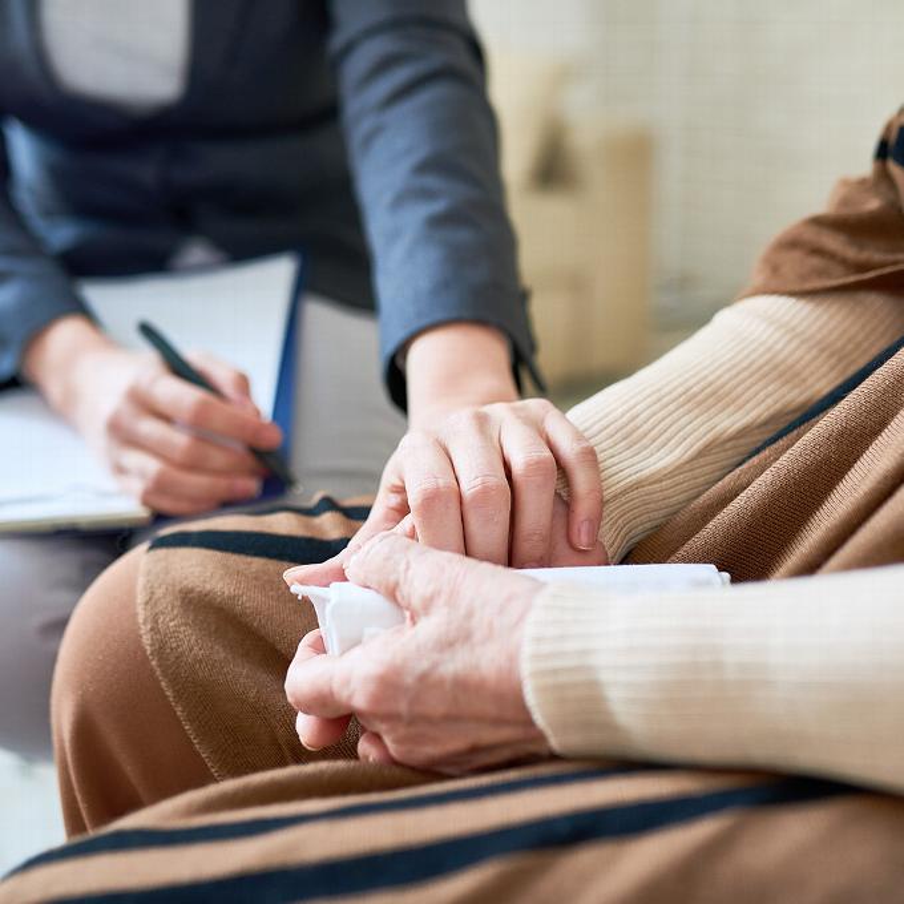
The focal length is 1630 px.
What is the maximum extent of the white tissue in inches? 6.6 inches
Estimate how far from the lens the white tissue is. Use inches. 26.3 inches
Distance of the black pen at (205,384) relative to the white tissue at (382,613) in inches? 13.5 inches
